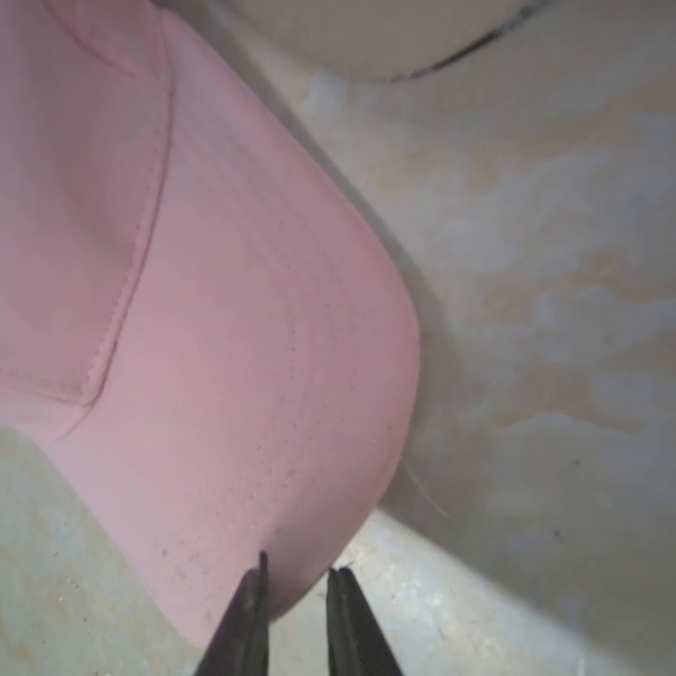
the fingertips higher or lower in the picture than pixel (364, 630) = higher
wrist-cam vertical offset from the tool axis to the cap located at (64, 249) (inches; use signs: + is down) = -2.6
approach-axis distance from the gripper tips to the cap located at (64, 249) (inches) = 1.8
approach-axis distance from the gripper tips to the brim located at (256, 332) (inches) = 1.6
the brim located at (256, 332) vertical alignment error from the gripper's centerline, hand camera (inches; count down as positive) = -1.8
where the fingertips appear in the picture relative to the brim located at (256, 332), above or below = below
